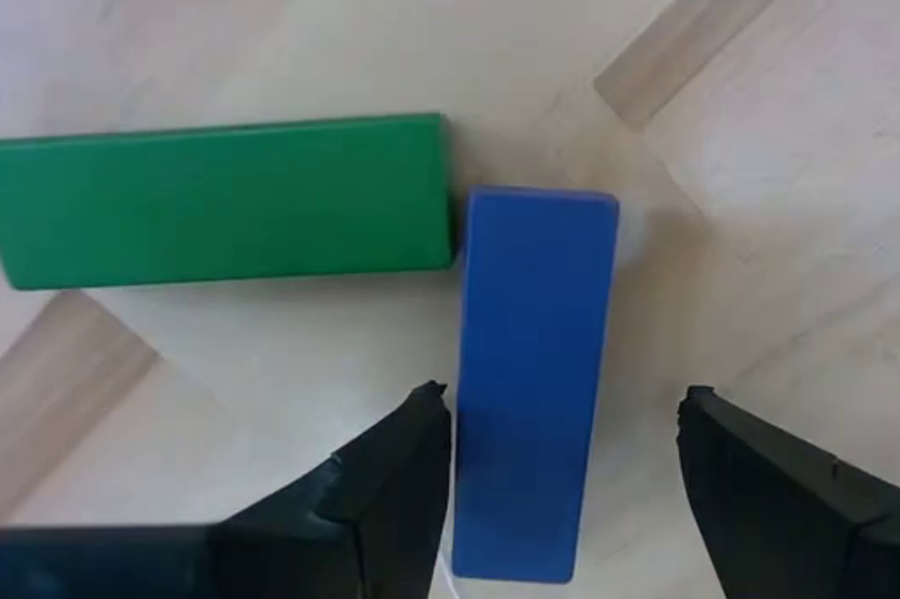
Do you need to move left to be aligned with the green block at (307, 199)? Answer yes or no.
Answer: yes
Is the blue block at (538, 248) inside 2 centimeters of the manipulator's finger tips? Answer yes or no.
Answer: no
